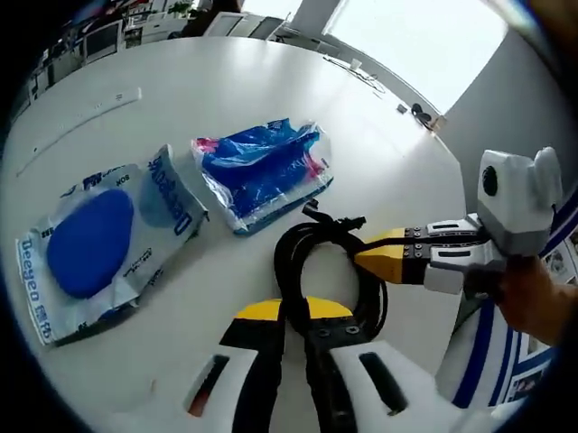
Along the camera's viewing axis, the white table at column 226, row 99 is 238 mm out.
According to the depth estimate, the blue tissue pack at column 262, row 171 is 165 mm from the camera.
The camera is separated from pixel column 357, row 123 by 365 mm.
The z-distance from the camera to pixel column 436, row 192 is 376 mm.
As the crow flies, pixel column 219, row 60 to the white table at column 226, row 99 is 236 mm.
